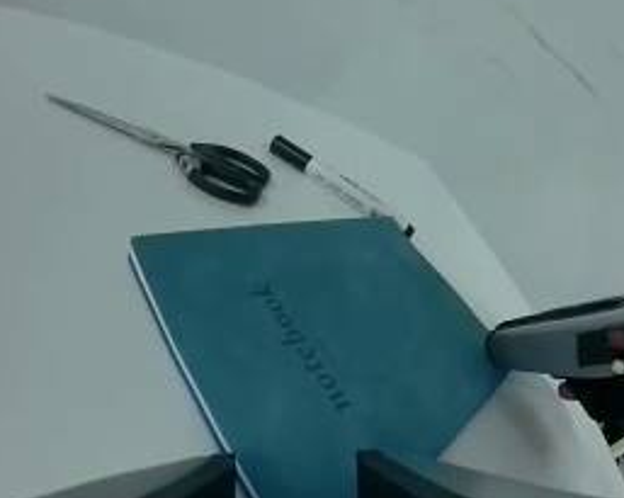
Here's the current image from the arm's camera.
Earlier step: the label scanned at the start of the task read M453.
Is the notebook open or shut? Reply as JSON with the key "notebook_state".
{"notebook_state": "shut"}
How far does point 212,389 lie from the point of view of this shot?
13.0 centimetres
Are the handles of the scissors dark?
Yes, they are dark.
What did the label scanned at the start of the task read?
M453
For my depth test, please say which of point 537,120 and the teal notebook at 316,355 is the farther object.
point 537,120
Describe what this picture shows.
A teal notebook, a pair of scissors and a marker lie on a white table, with a grey and black object at the right edge and gripper fingers at the bottom.
